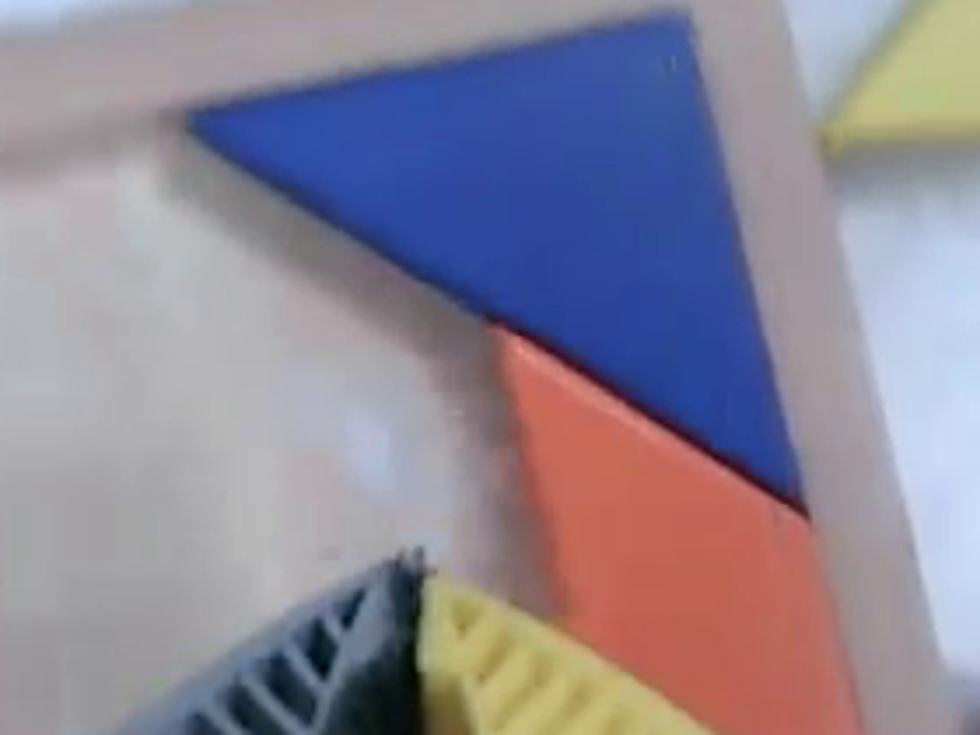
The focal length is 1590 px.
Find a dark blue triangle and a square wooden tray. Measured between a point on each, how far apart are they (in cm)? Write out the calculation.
Dark blue triangle: pixel (509, 201), depth ≈ 13.5 cm
Square wooden tray: pixel (92, 75), depth ≈ 13.3 cm
Offset across the image ≈ 3.6 cm
Depth offset = 13.5 - 13.3 = 0.2 cm
Distance = √(offset across the image² + depth offset²) = √(3.6² + 0.2²) = 3.6 cm
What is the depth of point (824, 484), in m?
0.139
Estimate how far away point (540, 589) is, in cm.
14.3
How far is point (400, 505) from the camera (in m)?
0.142
